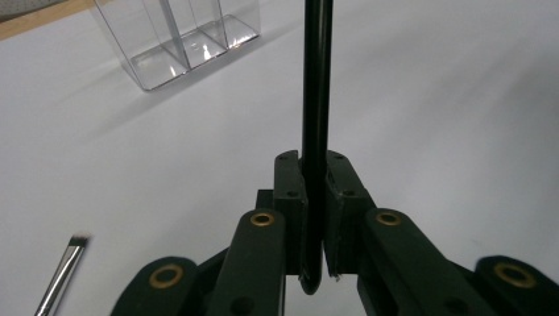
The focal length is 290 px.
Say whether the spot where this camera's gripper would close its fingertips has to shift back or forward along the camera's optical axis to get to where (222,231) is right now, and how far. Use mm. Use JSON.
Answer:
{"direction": "forward", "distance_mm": 56}

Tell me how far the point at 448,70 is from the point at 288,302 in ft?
0.758

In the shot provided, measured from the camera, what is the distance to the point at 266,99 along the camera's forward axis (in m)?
0.232

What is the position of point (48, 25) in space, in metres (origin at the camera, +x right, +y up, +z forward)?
(-0.254, 0.145, 0.312)

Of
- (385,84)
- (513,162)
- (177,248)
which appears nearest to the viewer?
(177,248)

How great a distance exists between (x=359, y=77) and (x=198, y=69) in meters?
0.143

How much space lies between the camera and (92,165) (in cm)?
19.9

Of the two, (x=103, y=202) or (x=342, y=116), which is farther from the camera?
(x=342, y=116)

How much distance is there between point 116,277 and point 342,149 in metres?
0.157

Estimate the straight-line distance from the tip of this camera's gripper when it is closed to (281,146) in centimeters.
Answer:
9.3

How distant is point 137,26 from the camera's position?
0.662 ft

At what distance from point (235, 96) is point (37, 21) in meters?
0.312

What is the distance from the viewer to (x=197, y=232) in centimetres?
16.8

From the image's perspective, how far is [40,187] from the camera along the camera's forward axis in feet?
0.622

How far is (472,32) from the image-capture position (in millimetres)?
279

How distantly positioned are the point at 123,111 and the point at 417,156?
0.226m

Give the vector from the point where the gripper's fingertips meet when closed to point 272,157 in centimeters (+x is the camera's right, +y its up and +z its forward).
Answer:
(-1.5, 0.7, 8.5)

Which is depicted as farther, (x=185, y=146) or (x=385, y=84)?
(x=385, y=84)

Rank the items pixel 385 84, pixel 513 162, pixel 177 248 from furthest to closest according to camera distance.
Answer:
pixel 385 84
pixel 513 162
pixel 177 248

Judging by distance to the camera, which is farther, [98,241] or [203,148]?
[203,148]

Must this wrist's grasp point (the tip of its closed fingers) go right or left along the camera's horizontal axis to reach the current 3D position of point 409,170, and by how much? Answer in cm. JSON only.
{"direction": "right", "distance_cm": 7.6}

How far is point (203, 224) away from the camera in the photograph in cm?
17.1

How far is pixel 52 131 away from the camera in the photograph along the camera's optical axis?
0.721 feet

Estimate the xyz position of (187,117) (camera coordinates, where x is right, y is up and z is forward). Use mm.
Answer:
(-71, 31, 223)

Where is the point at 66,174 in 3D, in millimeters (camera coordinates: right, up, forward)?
(-146, -12, 195)

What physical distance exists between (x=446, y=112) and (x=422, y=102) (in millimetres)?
19

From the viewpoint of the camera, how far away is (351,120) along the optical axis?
216 mm
